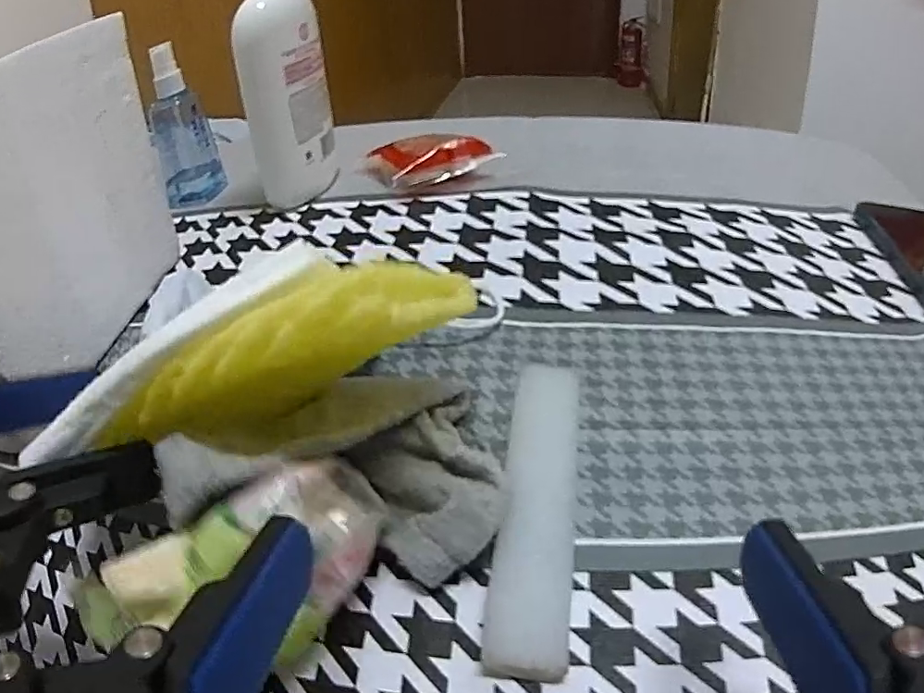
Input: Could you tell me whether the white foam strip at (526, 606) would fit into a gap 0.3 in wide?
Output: no
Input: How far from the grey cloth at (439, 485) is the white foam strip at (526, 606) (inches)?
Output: 1.6 in
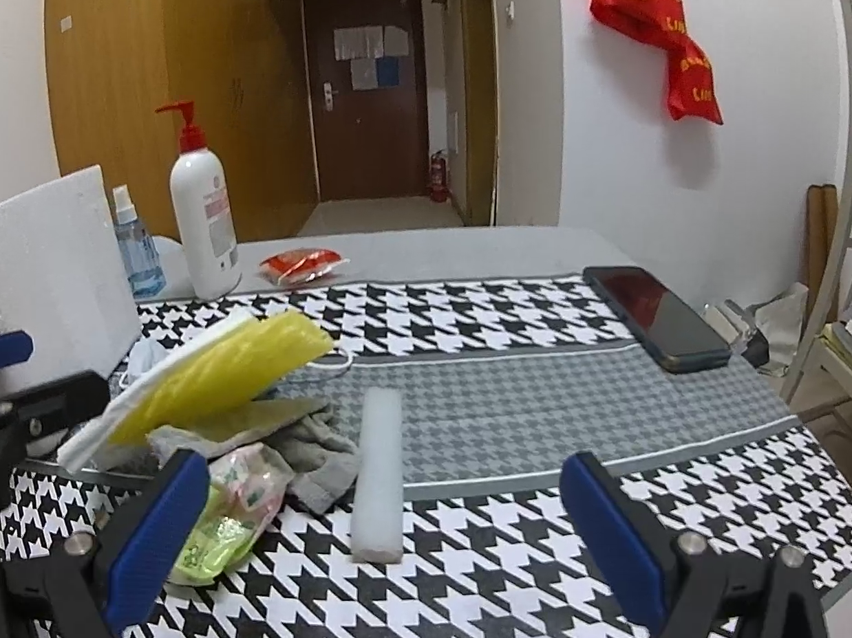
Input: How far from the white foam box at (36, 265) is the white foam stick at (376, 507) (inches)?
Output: 10.2 in
